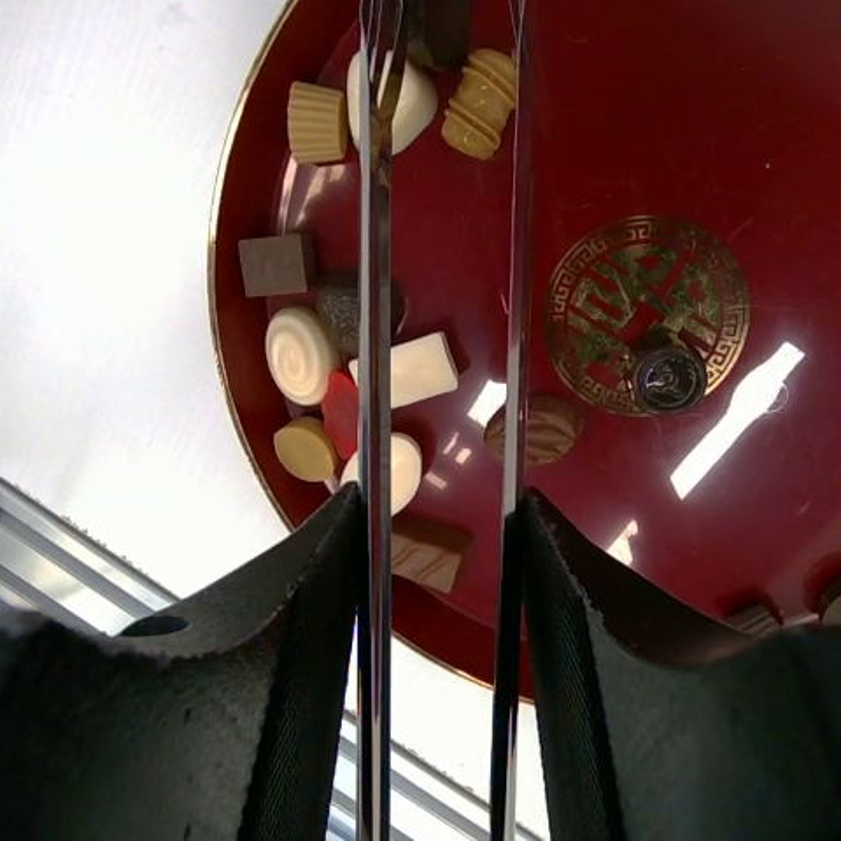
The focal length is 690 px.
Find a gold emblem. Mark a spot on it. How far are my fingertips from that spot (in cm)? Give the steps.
Where the fingertips would meet: at (440, 502), depth ≈ 14.9 cm
Gold emblem: at (643, 272), depth ≈ 23.3 cm
Ahead = object depth − fingertip depth = 23.3 − 14.9 = 8.4 cm
Right of the fingertips ≈ 6.8 cm
Down from the fingertips ≈ -6.8 cm
Distance = √(ahead² + right² + down²) = √(8.4² + 6.8² + (-6.8)²) = 12.8 cm
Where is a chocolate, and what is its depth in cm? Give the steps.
Pixel: (277, 263)
Edge pixels: (243, 270), (314, 261)
Apparent size = √((314 − 243)² + (270 − 261)²) = 72 px
Actual size ≈ 2.5 cm
Depth = focal length × actual size ÷ apparent size = 690 × 2.5 ÷ 72 = 24.0 cm
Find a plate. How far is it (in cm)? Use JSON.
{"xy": [771, 179], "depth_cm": 21.8}
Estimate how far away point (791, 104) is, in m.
0.211
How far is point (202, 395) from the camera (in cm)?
28.4
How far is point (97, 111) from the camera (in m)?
0.257
